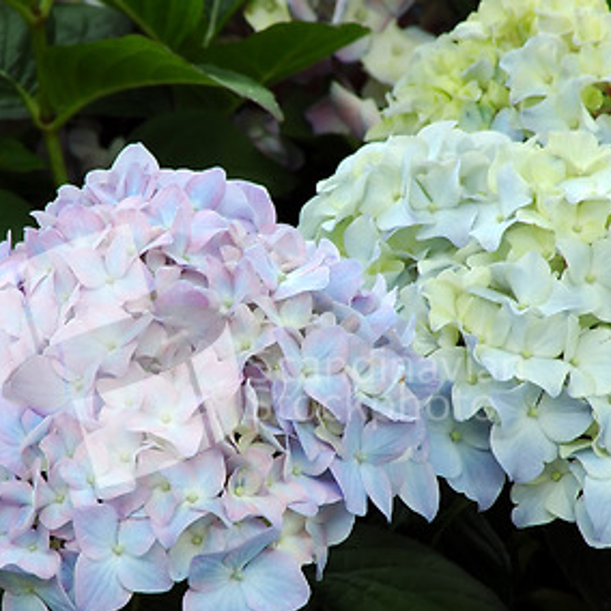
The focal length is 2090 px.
Does the green leaf located at (130, 72) lie farther from the camera than pixel (302, 452)?
(1) Yes (2) No

1

How far is the small purple flower located at (242, 594) located from the hydrangea floret located at (130, 411)?
(1) 104 mm (2) 32 mm (3) 58 mm (4) 187 mm

3

Say whether pixel (293, 33) is located less than 1000 mm from the camera that shot this.
(1) No (2) Yes

2

The small purple flower located at (242, 594) — depth?
(1) 560 mm (2) 1231 mm

1

Q: distance between the green leaf located at (130, 72) and pixel (293, 33)?
(1) 67 mm (2) 142 mm (3) 300 mm

1

Give me the range from the camera to the hydrangea floret located at (130, 411).
(1) 556 mm (2) 1163 mm

1

How much distance separates the camera from pixel (67, 270)?
(1) 583 mm (2) 214 mm (3) 353 mm (4) 961 mm

1

